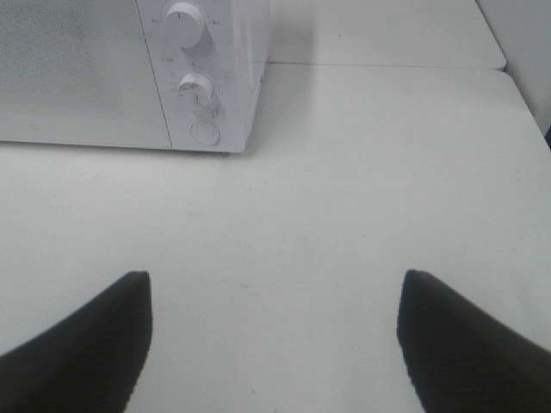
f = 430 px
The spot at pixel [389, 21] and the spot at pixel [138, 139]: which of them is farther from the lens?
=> The spot at pixel [389, 21] is the more distant one.
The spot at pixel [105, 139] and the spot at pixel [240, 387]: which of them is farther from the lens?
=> The spot at pixel [105, 139] is the more distant one.
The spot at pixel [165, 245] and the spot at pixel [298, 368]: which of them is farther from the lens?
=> The spot at pixel [165, 245] is the more distant one.
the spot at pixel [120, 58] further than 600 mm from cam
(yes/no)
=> No.
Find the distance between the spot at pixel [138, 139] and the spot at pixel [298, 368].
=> Straight line: 337 mm.
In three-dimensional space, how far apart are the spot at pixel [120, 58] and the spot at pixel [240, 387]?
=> Just about 349 mm.
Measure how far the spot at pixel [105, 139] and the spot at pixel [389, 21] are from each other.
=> They're about 562 mm apart.
